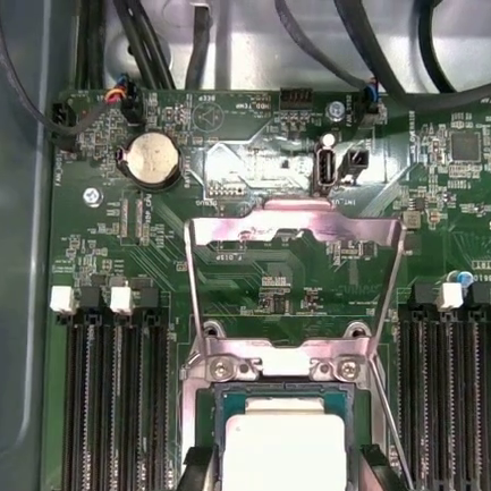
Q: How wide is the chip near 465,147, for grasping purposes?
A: 0.5 inches
